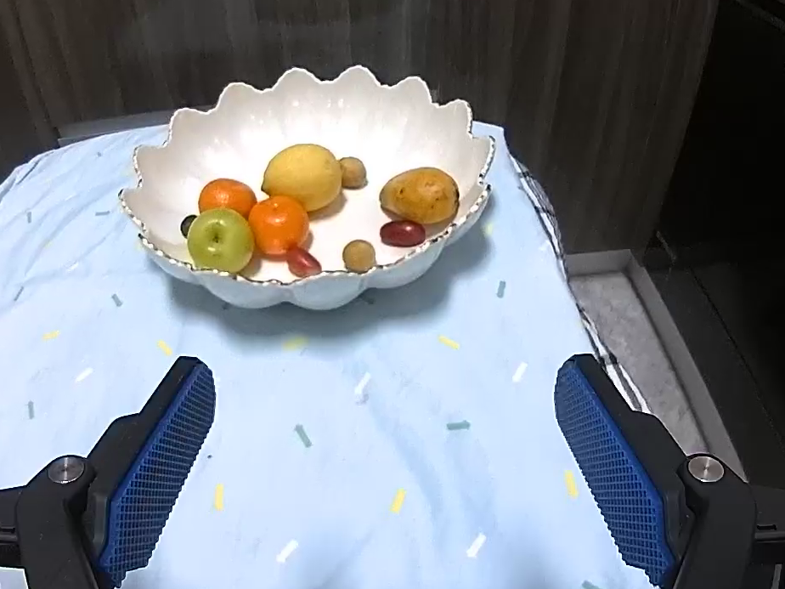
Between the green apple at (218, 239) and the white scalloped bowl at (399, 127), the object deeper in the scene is the white scalloped bowl.
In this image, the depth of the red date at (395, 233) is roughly 39cm.
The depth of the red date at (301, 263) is 37cm.
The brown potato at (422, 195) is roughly 4cm across.
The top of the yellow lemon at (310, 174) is 6cm above the table.
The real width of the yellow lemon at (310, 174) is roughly 6cm.
